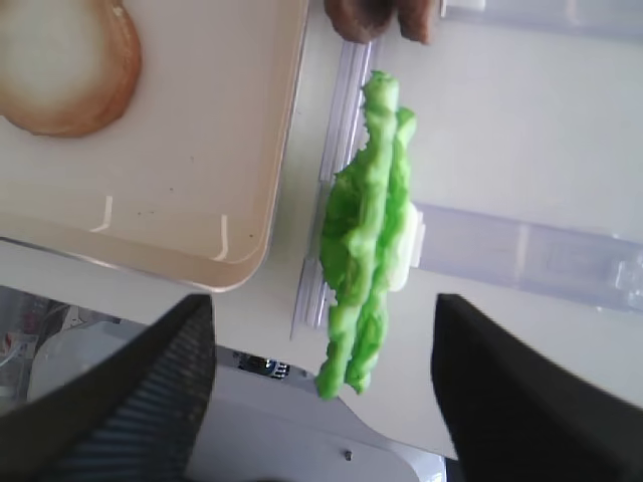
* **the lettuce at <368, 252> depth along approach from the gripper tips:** 22 millimetres
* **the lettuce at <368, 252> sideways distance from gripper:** right 13 millimetres
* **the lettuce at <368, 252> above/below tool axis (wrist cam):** up 10 millimetres
